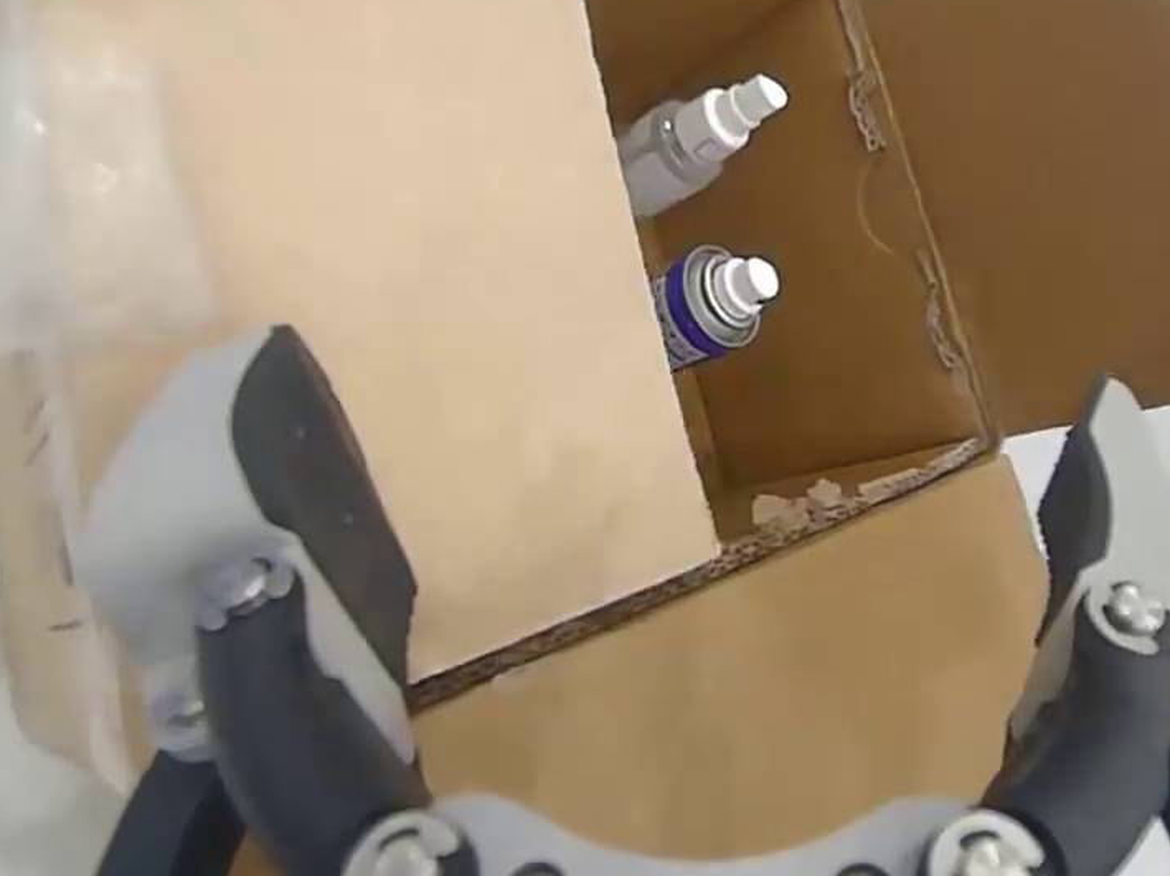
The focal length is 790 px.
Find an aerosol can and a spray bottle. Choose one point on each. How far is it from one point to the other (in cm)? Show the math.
Aerosol can: pixel (708, 302), depth ≈ 30.7 cm
Spray bottle: pixel (700, 129), depth ≈ 31.8 cm
Difference in the image plane ≈ 7.1 cm
Depth difference = 31.8 - 30.7 = 1.1 cm
Straight-line distance = sqrt(difference in the image plane^2 + depth difference^2) = sqrt(7.1^2 + 1.1^2) = 7.2 cm
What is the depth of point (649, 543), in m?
0.185
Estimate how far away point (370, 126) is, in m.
0.161
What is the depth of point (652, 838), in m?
0.157
